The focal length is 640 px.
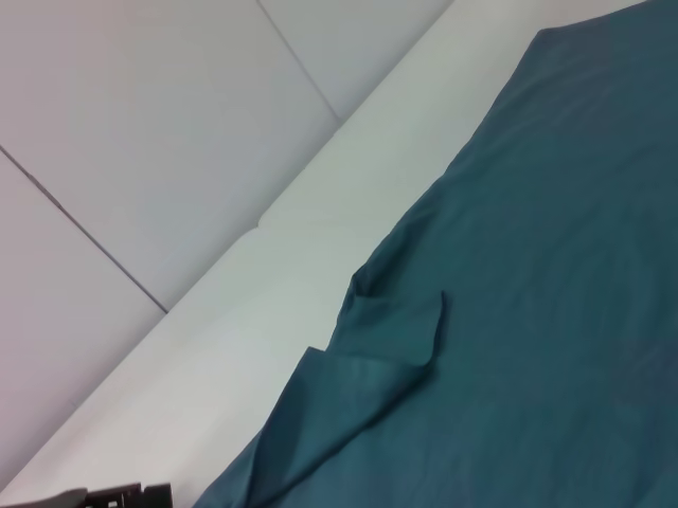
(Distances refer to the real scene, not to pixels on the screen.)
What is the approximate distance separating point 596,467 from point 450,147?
42.1 centimetres

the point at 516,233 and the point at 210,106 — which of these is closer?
the point at 516,233

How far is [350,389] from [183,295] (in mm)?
458

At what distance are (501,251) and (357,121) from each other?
0.496 meters

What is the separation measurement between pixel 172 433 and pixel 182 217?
334 millimetres

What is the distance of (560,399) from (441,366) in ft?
0.301

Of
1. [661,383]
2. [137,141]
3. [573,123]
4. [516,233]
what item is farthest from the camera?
[137,141]

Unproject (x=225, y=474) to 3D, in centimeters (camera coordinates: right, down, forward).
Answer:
(-8.0, 14.7, 43.3)

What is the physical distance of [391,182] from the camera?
2.271 feet

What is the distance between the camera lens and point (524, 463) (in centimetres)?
32.4

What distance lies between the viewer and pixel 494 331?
1.350 ft

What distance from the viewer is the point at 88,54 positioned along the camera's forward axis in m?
0.754

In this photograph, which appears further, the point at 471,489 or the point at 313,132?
the point at 313,132

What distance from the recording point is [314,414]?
44.0 cm

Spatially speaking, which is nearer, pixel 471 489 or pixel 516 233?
pixel 471 489

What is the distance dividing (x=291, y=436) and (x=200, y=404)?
17.5 centimetres

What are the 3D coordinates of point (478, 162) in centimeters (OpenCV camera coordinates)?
(12.3, -8.7, 59.3)

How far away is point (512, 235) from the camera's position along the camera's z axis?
47.8cm

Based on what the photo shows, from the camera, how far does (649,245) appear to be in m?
0.388

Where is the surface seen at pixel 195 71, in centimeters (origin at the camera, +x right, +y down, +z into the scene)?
(-19.2, -23.8, 82.9)

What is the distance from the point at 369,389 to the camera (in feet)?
1.387

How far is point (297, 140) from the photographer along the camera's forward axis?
0.924 metres

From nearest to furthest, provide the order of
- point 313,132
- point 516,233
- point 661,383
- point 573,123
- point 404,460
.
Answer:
point 661,383, point 404,460, point 516,233, point 573,123, point 313,132
